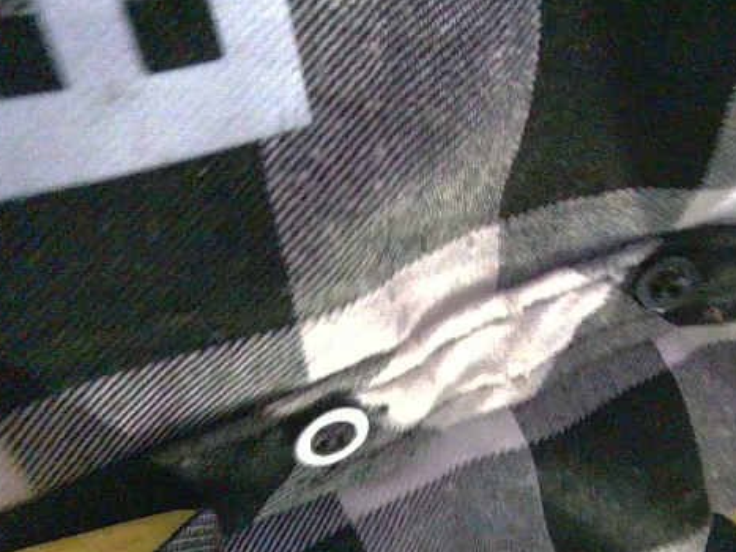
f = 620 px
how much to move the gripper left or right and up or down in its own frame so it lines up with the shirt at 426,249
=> The sideways and vertical offset from the gripper's axis to the shirt at 426,249 is 0.2 inches to the left and 1.4 inches up.
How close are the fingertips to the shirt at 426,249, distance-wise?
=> Straight-line range from the fingertips to the shirt at 426,249: 1.6 inches.
